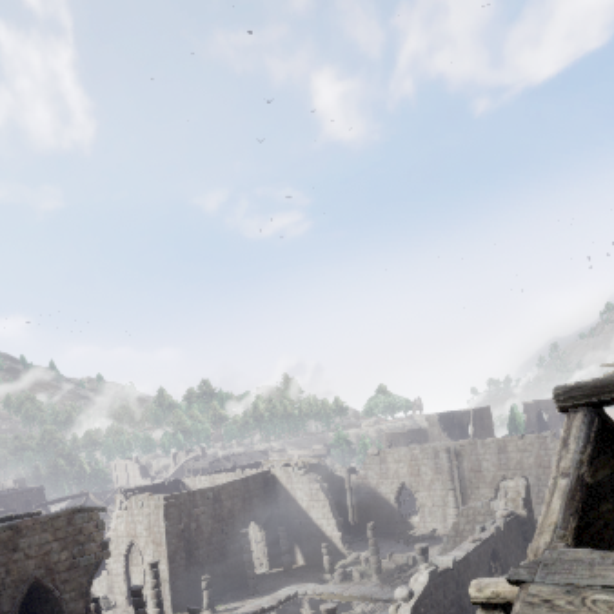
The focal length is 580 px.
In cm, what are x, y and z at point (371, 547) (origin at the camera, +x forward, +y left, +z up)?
(3237, -382, -1441)

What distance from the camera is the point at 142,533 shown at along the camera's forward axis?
34102 millimetres

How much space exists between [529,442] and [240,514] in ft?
68.3

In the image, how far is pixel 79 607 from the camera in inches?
843

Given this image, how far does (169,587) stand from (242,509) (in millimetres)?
7742

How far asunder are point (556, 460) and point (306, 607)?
89.5 ft

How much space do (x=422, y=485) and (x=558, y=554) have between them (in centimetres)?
4056

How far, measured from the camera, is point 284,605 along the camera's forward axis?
30639 millimetres

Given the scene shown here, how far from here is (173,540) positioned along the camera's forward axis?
107 ft

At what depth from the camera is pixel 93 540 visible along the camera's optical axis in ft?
74.1

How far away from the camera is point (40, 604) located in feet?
74.5

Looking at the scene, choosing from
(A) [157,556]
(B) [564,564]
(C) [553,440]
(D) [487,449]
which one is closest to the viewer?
(B) [564,564]

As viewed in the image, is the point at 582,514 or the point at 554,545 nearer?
the point at 554,545

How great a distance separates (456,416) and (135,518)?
52.6 m

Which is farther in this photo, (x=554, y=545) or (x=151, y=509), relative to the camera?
(x=151, y=509)

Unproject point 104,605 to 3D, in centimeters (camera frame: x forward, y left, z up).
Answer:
(3429, 1285, -1908)

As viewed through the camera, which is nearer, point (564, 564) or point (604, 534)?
point (564, 564)

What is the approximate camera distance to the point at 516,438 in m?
40.2

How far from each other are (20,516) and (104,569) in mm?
18378

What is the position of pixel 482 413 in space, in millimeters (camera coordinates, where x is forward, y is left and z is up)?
(72244, -22317, -14075)

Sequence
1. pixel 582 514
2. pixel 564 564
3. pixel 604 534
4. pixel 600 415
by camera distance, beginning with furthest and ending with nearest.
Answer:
pixel 600 415 → pixel 604 534 → pixel 582 514 → pixel 564 564

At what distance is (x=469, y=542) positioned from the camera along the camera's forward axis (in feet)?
69.3

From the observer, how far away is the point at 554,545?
19.7 ft
